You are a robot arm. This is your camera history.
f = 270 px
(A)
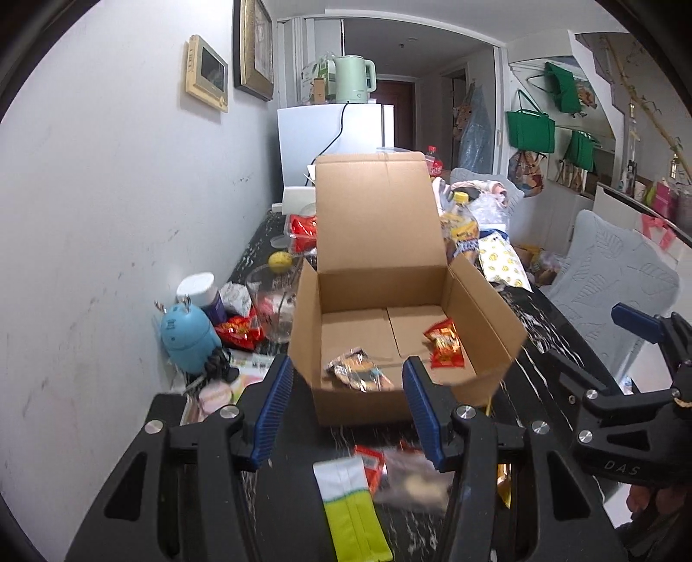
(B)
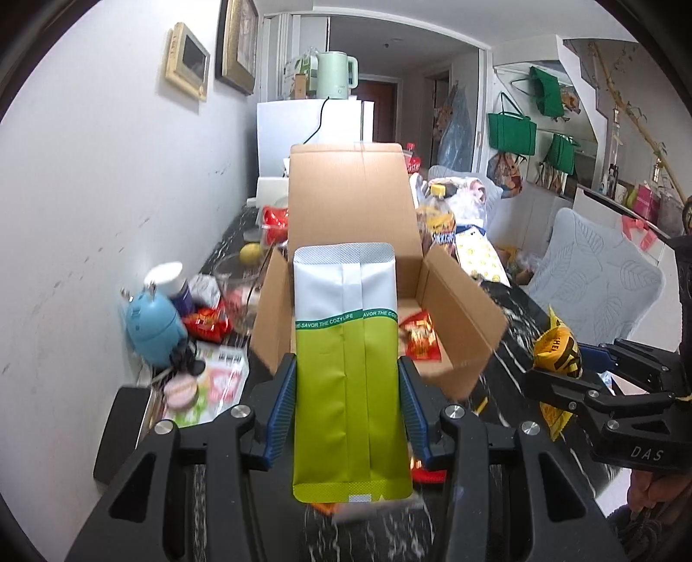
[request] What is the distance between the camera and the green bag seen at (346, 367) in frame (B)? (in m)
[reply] ~0.111 metres
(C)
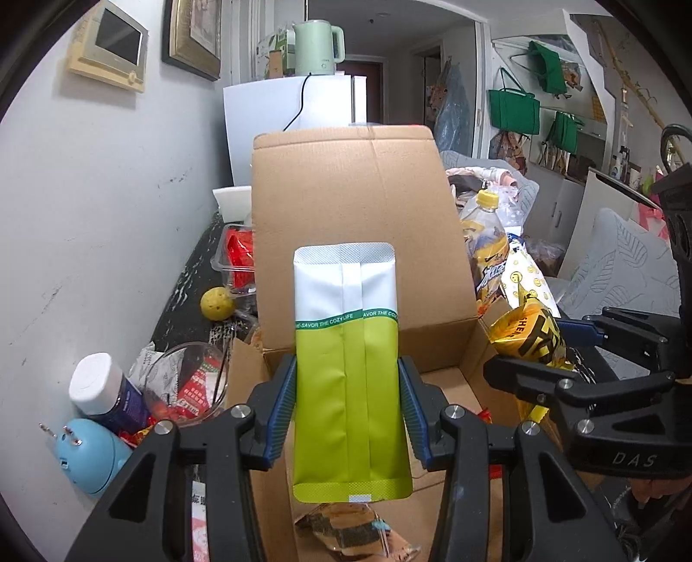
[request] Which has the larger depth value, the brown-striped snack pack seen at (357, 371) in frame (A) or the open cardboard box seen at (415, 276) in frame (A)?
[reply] the open cardboard box
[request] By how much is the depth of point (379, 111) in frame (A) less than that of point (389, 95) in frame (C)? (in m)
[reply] 1.866 metres
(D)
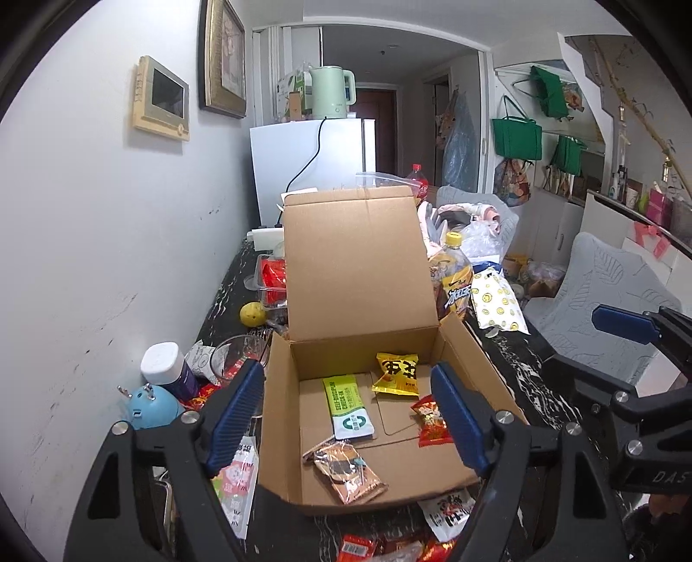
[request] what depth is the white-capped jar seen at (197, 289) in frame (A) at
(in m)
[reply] ~0.386 metres
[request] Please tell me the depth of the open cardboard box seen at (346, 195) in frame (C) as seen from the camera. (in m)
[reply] ~0.267 metres
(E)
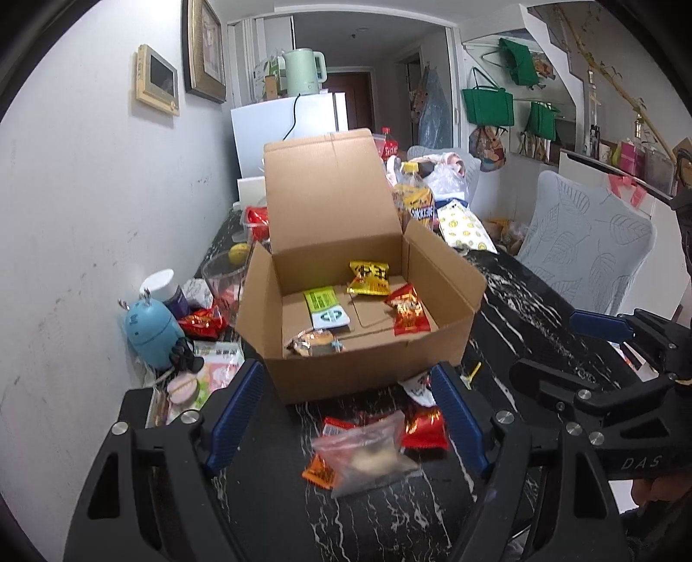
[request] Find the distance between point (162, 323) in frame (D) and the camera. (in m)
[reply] ~0.408 metres
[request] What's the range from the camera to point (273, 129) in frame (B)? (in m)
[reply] ~0.948 metres
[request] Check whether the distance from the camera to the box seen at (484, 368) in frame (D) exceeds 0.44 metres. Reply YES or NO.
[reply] NO
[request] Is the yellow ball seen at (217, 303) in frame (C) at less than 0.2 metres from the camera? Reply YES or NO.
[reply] NO
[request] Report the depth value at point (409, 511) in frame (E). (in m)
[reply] ~0.180 metres
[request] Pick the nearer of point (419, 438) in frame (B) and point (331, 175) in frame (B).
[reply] point (419, 438) in frame (B)
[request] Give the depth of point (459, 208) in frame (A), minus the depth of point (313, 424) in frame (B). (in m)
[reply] 0.385 metres
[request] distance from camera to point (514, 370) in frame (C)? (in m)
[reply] ~0.105 metres
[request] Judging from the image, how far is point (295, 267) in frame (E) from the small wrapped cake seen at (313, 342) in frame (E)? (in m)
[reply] ~0.159 metres
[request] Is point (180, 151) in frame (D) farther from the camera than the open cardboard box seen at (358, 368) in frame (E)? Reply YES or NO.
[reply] YES
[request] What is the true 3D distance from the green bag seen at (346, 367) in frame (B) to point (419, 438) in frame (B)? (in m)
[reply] ~0.046 metres
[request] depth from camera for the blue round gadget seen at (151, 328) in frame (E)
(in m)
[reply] ~0.296 metres
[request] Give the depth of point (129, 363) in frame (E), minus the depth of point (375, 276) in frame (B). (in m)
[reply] 0.167 metres
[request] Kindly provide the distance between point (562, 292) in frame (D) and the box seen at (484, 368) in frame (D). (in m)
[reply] ~0.595 metres
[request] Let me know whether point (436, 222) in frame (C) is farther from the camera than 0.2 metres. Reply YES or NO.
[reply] YES
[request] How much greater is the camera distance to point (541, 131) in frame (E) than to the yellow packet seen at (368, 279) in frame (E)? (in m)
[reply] ~1.139 metres
